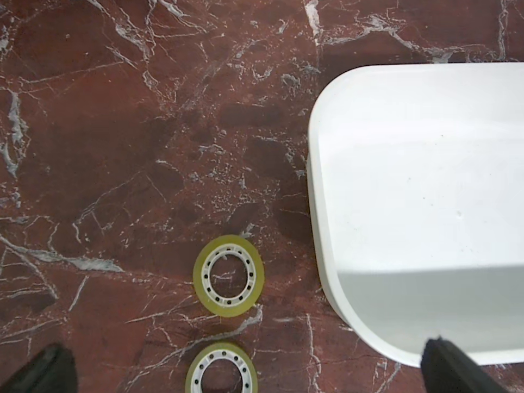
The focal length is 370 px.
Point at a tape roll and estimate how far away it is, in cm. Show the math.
Location: (228, 306)
Opposite edges: (203, 248), (254, 303)
Span in pixels = sqrt((254 - 203)^2 + (303 - 248)^2) = 75 px
True span ≈ 4.6 cm
Depth = focal length * true span / span in pixels = 370 * 4.6 / 75 = 22.7 cm
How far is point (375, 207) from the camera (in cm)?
27.0
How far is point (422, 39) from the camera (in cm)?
33.5
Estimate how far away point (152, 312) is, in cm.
24.1
